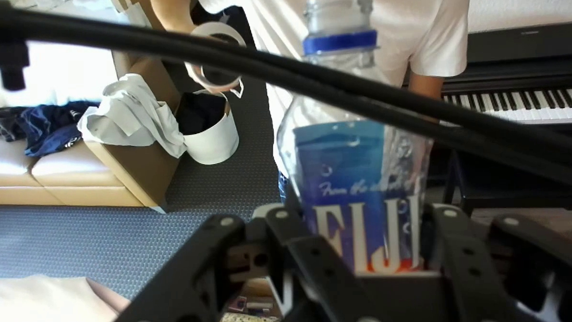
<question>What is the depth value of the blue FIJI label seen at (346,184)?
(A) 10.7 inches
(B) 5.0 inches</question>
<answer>(B)</answer>
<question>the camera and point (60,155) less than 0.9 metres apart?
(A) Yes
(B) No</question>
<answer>(B)</answer>
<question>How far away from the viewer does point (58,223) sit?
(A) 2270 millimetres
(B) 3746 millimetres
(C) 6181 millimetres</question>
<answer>(A)</answer>
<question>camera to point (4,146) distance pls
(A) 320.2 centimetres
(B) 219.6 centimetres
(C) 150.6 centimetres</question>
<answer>(B)</answer>
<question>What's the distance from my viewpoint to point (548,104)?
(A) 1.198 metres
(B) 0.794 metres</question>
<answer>(A)</answer>
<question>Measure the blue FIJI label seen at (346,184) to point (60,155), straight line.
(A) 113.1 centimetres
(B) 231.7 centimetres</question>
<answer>(B)</answer>
